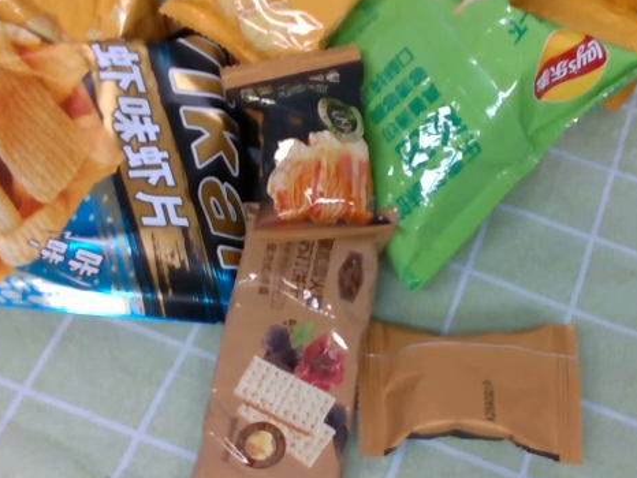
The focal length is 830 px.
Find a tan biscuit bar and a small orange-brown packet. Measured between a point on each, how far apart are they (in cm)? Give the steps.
Tan biscuit bar: at (290, 395), depth ~ 29.9 cm
Small orange-brown packet: at (470, 392), depth ~ 30.3 cm
Difference in the image plane ~ 6.6 cm
Depth difference = 30.3 - 29.9 = 0.4 cm
Distance = sqrt(difference in the image plane**2 + depth difference**2) = sqrt(6.6**2 + 0.4**2) = 6.6 cm
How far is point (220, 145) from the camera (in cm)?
33.2
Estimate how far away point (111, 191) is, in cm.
31.3
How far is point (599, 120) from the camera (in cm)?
39.7
